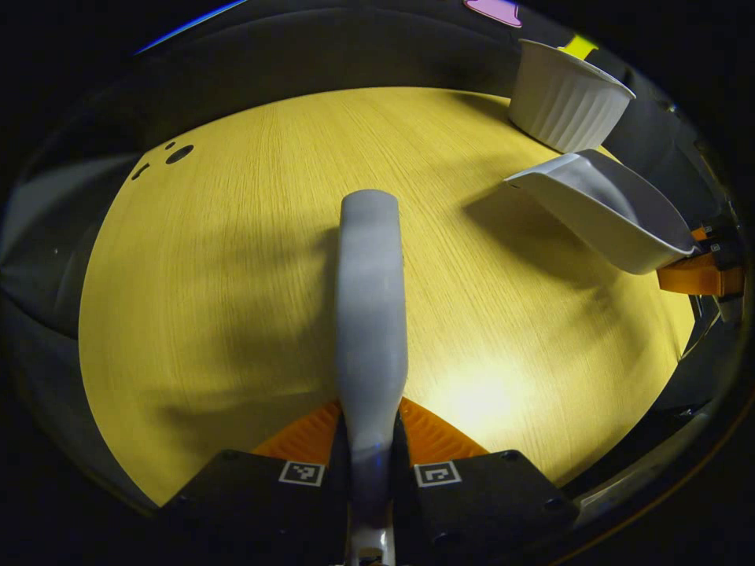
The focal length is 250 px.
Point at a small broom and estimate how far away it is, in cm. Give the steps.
Pixel: (371, 314)
Opposite edges: (337, 378), (406, 377)
Apparent size = sqrt((406 - 337)**2 + (378 - 377)**2) = 69 px
Actual size ~ 3.3 cm
Distance from the camera = focal length * actual size / apparent size = 250 * 3.3 / 69 = 12.0 cm
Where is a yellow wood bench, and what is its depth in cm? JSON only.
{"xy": [246, 275], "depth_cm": 18.1}
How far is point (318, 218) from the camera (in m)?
0.202
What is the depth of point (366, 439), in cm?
9.8
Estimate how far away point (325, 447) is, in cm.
8.5
